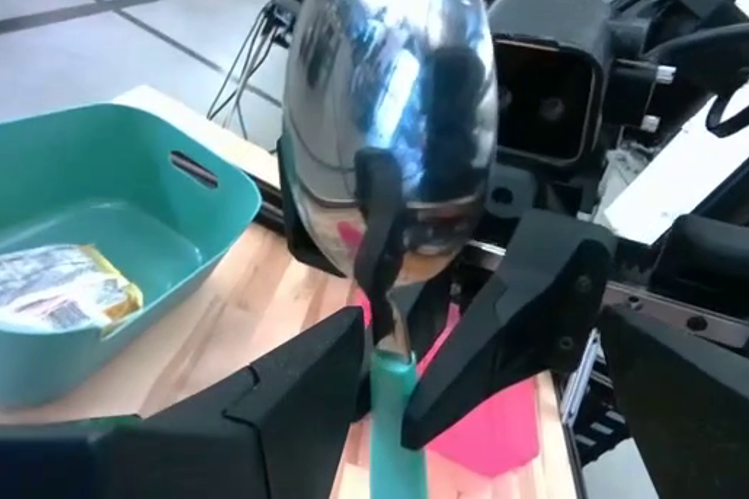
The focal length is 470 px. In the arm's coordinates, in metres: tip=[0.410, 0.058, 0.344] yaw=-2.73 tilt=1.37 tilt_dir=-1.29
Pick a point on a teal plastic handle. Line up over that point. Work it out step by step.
Teal plastic handle: at (399, 463)
Going straight down, the gripper lands at: (455, 359)
Gap right in the picture ≈ -0.001 m
Gap up in the picture ≈ -0.016 m
Picture right, in the arm's axes = (cos(yaw), sin(yaw)) = (cos(-2.73), sin(-2.73)) = (-0.916, -0.400)
Picture up, in the arm's axes = (-sin(yaw), cos(yaw)) = (0.400, -0.916)
Move = gap right × picture right + gap up × picture up = -0.001 × (-0.916, -0.400) + (-0.016) × (0.400, -0.916) = (-0.005, 0.015) m
New position = tip + move = (0.410, 0.058) + (-0.005, 0.015) = (0.405, 0.073) m
Length of the move = √((-0.005)² + 0.015²) = 0.016 m
Already lined up (within 0.02 m)? 0.016 < 0.02, so yes
